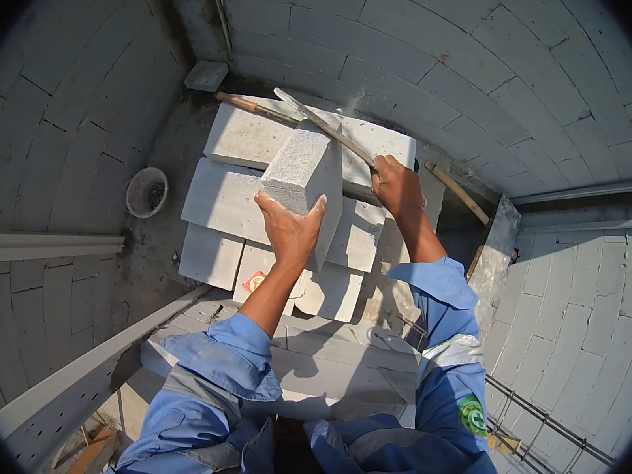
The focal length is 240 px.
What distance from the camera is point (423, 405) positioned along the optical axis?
0.244 meters

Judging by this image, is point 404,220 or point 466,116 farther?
point 466,116

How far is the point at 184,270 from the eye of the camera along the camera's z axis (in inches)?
28.08

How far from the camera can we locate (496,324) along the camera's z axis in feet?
4.142

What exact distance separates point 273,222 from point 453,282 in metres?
0.298

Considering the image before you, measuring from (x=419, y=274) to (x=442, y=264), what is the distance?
42 mm

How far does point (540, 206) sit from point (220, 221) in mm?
1950

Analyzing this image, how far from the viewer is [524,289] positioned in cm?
111.9

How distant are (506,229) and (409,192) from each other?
1.356 metres

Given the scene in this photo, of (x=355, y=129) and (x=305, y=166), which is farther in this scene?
(x=355, y=129)

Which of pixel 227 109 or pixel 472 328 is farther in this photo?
pixel 227 109

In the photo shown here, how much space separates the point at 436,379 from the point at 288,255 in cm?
28.1

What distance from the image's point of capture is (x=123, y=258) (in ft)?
3.350

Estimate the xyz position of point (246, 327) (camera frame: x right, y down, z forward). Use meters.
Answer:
(-0.099, 0.128, 0.319)

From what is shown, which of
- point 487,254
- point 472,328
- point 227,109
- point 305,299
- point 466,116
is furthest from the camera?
point 487,254

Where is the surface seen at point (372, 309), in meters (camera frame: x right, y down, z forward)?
(0.305, 0.391, 1.242)

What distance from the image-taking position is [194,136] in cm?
112.8

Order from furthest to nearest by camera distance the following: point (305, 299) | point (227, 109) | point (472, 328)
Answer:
point (305, 299), point (227, 109), point (472, 328)

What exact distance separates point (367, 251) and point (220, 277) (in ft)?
1.532

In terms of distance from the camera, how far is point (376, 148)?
647 mm

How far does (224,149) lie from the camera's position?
588 millimetres

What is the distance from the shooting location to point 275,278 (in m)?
0.359

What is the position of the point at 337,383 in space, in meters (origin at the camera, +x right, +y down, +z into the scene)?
(0.049, 0.333, 0.480)
